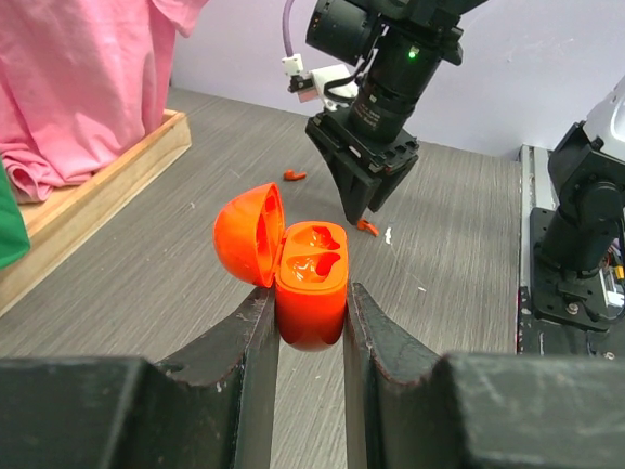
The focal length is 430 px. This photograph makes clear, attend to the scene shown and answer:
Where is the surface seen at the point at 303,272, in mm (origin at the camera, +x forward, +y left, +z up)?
(122, 2, -11)

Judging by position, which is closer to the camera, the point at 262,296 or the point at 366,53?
the point at 262,296

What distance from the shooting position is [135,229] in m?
0.493

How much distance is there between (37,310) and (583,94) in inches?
30.49

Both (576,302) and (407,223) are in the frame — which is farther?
(407,223)

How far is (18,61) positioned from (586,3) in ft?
2.437

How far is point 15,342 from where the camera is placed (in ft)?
1.193

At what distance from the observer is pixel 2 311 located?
0.384 m

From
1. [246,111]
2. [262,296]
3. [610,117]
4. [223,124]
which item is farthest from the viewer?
[246,111]

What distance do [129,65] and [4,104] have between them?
18.4cm

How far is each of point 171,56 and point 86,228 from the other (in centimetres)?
25.1

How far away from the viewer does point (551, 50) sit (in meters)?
0.630

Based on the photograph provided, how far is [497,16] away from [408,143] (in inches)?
13.15

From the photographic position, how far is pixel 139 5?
0.481 metres

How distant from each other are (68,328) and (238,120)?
47.0cm

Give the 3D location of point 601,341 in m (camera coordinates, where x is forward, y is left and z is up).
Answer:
(0.394, -0.273, -0.101)

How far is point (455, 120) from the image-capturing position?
2.413 ft

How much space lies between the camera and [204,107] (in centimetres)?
77.7

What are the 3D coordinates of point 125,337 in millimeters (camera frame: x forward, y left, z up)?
(374, 166, -91)

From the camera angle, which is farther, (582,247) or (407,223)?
(407,223)

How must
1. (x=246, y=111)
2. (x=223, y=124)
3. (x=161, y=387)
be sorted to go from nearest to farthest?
(x=161, y=387), (x=223, y=124), (x=246, y=111)

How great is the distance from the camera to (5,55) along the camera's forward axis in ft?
1.647

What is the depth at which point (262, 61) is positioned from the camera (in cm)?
79.7
